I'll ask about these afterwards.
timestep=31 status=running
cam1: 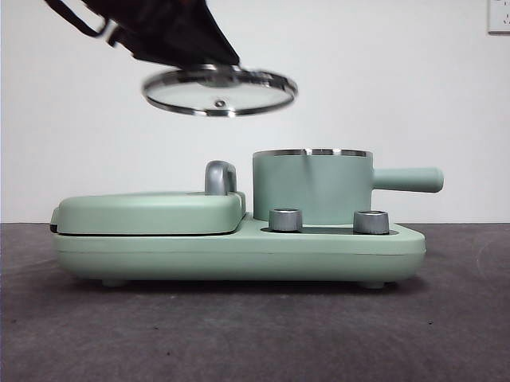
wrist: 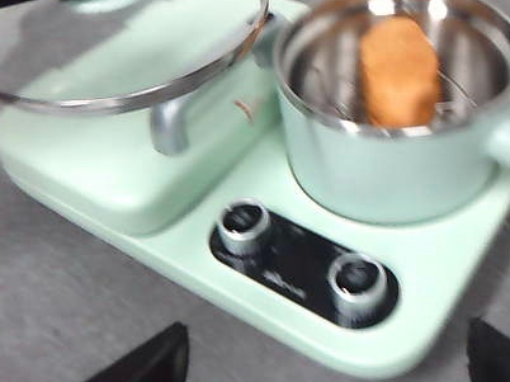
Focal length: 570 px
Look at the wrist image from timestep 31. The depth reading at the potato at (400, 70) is 0.357 metres.
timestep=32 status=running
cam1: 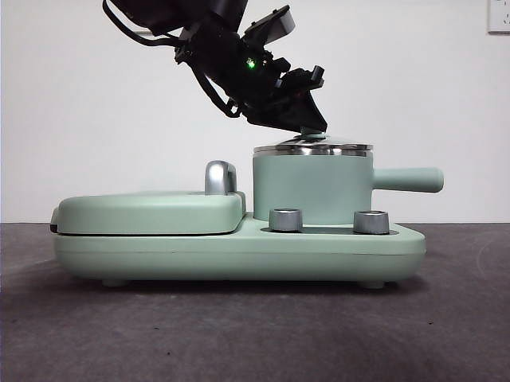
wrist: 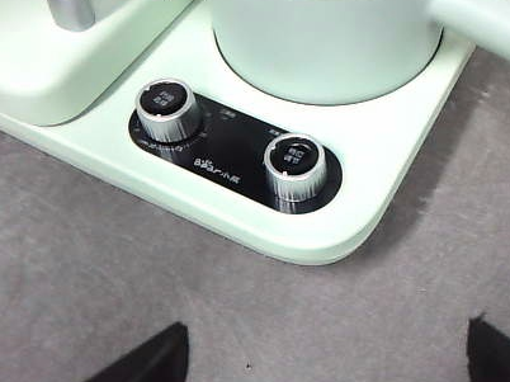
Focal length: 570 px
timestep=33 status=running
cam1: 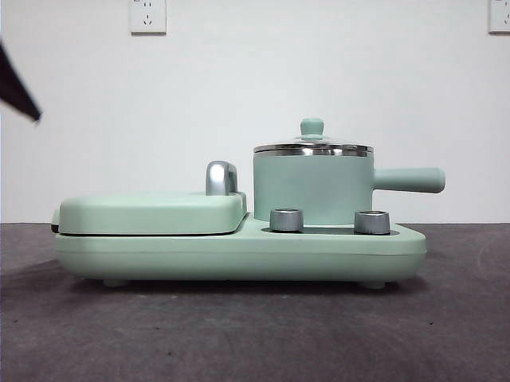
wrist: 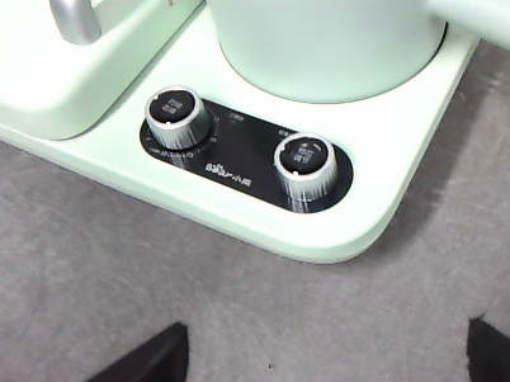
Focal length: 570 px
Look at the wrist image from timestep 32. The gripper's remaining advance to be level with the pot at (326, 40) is 0.211 metres.
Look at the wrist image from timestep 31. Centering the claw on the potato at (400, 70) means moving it 0.047 metres right and 0.020 metres up.
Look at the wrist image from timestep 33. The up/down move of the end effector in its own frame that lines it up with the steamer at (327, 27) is 0.049 metres up.
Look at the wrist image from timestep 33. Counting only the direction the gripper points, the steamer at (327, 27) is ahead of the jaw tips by 0.207 metres.
